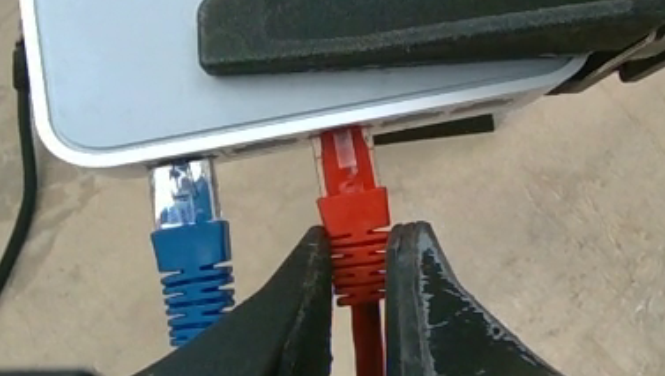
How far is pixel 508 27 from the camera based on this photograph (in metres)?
0.12

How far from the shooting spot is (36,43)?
0.14m

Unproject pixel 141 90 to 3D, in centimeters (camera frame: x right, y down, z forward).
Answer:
(-3.3, -1.7, 13.7)

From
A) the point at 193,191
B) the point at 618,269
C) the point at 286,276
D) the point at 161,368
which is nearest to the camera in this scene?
the point at 161,368

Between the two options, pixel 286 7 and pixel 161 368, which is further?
pixel 286 7

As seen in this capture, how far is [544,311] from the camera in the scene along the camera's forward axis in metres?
0.31

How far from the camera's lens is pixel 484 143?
37.3 cm

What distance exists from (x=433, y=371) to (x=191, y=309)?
68mm

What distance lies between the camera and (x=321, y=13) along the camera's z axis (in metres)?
0.13

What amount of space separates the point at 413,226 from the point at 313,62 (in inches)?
1.47

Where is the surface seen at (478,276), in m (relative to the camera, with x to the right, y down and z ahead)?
(0.063, 0.037, 0.324)

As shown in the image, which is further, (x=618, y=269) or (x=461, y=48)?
(x=618, y=269)

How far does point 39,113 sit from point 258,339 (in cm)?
6.7

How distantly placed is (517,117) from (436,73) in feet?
0.83

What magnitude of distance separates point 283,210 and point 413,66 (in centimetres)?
24.3

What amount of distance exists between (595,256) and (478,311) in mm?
231

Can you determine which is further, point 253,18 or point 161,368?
point 253,18

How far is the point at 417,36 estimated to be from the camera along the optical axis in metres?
0.12

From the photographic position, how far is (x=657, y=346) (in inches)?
11.22

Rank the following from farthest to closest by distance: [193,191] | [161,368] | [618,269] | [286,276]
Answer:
1. [618,269]
2. [193,191]
3. [286,276]
4. [161,368]

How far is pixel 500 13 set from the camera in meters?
0.13

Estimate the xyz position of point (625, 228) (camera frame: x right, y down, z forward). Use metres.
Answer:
(0.128, 0.018, 0.322)

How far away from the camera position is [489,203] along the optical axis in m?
0.35
